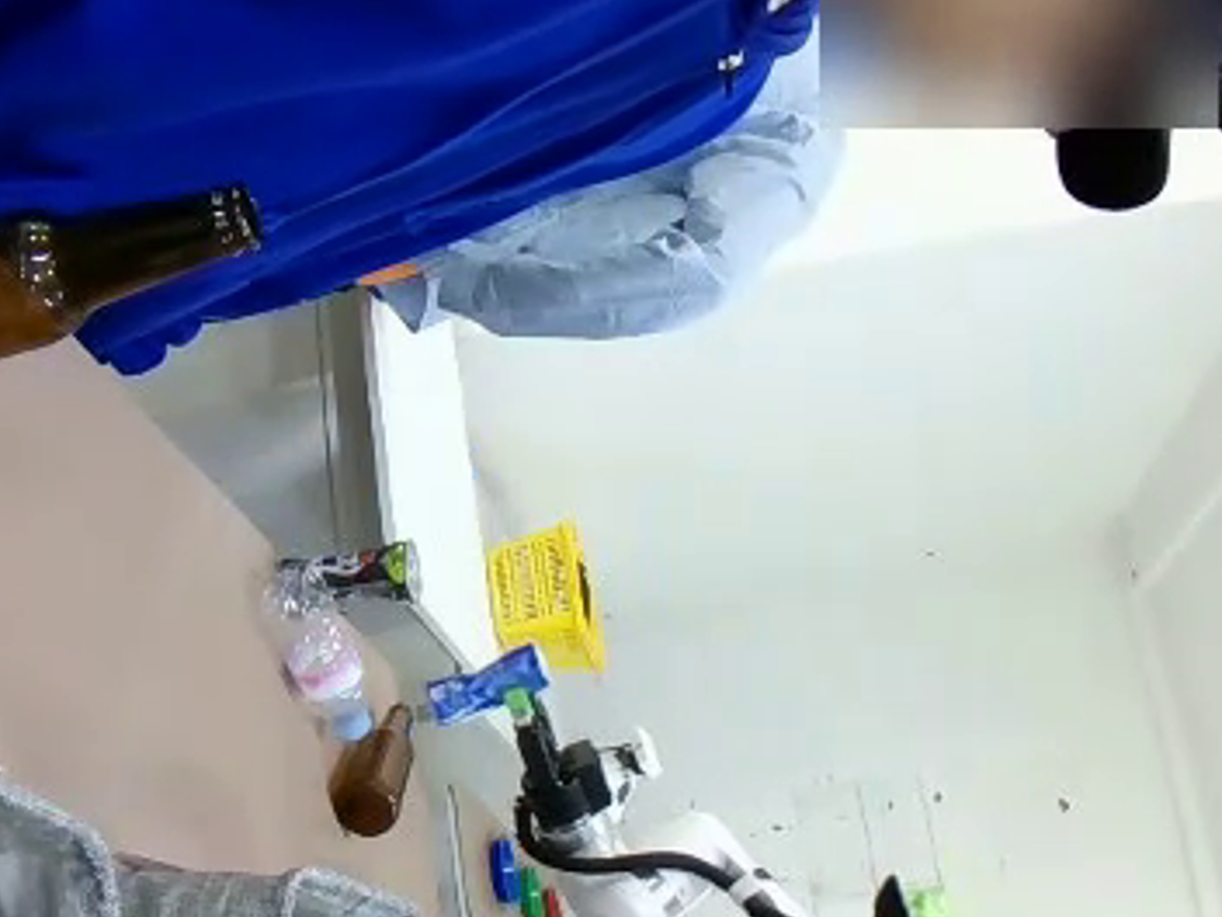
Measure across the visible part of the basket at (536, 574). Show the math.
Actual span ≈ 27.0 cm
Opposite edges: (526, 538), (559, 669)
Span in pixels = √((559 - 526)² + (669 - 538)²) = 135 px
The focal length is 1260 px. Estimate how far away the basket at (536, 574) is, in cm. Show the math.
Depth = focal length · actual span / span in pixels = 1260 · 27.0 / 135 = 252.0 cm
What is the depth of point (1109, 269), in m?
2.318
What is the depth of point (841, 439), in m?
2.998
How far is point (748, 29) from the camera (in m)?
0.628
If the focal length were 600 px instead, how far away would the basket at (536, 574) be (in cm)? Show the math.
Depth = focal length · actual span / span in pixels = 600 · 27.0 / 135 = 120.0 cm
